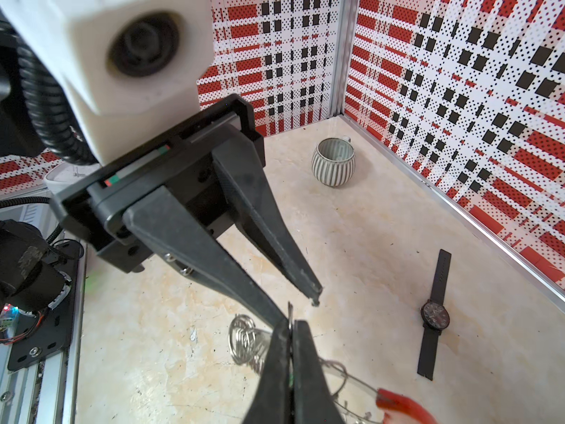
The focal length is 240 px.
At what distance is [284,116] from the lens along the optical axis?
2.507 ft

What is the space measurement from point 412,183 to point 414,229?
131 mm

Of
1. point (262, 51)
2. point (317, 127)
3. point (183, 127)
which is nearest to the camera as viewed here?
point (183, 127)

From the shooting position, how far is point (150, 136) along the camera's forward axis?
0.119 meters

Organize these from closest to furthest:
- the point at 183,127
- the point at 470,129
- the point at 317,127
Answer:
the point at 183,127, the point at 470,129, the point at 317,127

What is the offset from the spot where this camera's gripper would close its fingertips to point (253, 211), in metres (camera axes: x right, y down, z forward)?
(-0.017, -0.050, 0.021)

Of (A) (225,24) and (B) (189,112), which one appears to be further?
(A) (225,24)

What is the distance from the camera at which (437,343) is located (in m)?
0.356

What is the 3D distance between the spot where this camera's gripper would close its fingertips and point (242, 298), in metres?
0.027

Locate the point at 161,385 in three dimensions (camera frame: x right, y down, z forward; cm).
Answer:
(-16.7, 22.4, 33.6)

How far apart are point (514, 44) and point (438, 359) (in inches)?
18.88

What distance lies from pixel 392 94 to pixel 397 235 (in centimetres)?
36.7

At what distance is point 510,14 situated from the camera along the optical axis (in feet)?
1.185

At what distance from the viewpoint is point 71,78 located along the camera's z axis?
0.061m

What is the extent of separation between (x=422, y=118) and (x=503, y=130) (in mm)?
170

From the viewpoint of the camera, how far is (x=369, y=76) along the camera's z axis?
66.1cm

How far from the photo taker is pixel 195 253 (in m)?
0.103

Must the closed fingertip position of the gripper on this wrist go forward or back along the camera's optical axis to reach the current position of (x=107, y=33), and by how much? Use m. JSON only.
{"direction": "back", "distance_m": 0.042}

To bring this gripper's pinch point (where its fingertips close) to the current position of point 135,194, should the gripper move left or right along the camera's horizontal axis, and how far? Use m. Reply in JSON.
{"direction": "left", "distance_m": 0.067}

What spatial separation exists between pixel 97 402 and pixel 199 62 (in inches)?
17.16

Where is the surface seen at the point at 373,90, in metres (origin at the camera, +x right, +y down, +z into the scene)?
(0.261, -0.326, 0.670)

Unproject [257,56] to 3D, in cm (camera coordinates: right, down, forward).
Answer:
(-6.4, -37.8, 61.3)

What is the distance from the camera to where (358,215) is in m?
0.513

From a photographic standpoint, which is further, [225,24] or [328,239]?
[225,24]

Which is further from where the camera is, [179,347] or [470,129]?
[470,129]

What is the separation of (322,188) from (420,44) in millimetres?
359

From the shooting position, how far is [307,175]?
59.6 centimetres
